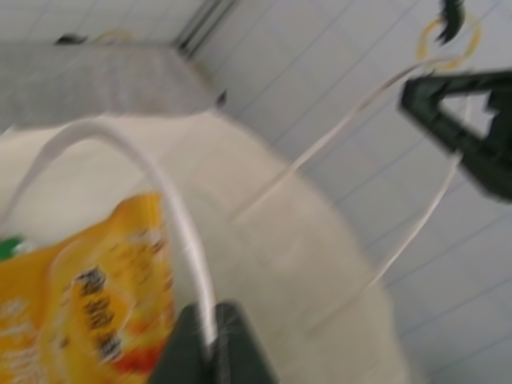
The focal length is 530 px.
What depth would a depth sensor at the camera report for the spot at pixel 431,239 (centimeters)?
77.2
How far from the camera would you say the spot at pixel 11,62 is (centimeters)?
57.0
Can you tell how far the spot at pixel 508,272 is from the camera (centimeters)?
73.1
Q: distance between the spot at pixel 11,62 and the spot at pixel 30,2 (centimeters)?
7.9
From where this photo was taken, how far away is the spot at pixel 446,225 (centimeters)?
75.7
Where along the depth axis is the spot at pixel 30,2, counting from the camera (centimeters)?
58.4
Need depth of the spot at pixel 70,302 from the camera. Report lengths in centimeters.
17.0
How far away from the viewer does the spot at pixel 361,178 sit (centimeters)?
80.3
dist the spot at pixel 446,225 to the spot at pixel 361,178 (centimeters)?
13.2
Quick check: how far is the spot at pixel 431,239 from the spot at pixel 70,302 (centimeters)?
67.5
